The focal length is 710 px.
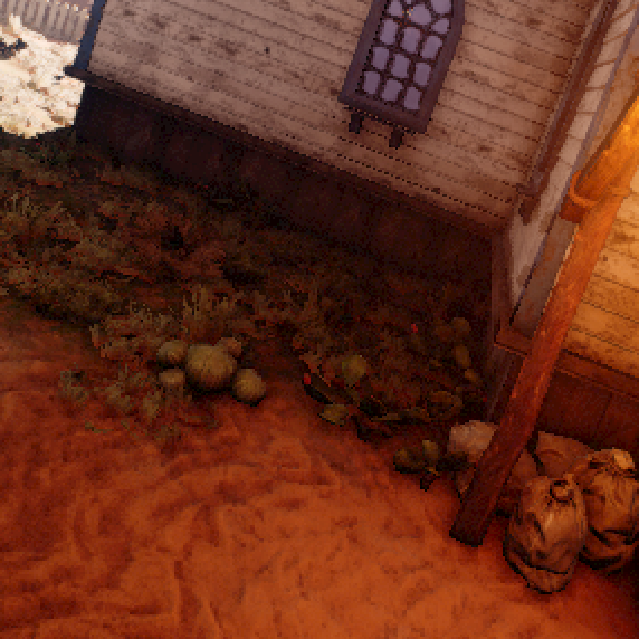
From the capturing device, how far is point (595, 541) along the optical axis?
177 inches

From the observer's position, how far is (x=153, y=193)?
8826mm

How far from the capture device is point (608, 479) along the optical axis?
14.6 ft

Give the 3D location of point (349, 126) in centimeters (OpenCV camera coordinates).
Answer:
(40, -250, 889)

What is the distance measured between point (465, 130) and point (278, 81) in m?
2.51

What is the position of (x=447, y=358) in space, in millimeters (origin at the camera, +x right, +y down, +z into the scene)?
(1197, 316, 6592)

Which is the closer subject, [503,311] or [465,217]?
[503,311]

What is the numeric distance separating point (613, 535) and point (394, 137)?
18.7 feet

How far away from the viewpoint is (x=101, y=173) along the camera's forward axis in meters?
8.94

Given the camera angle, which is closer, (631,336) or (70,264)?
(631,336)

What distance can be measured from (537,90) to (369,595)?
653 centimetres

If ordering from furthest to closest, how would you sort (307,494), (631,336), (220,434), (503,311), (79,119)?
(79,119) > (503,311) > (631,336) > (220,434) > (307,494)

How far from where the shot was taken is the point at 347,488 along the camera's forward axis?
15.1 feet

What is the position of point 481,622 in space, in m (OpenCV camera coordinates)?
(0.86, 1.50, 3.93)

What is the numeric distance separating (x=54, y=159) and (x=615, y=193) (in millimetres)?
6366

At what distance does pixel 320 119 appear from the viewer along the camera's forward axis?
9008 millimetres

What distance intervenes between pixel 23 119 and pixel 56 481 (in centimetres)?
747

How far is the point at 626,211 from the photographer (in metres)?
4.74

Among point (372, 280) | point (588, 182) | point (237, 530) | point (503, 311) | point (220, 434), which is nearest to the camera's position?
point (588, 182)

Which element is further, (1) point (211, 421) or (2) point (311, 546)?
(1) point (211, 421)

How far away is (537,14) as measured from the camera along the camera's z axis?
799cm

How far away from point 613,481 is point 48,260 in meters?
4.54

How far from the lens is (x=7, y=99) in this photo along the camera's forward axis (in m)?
11.0
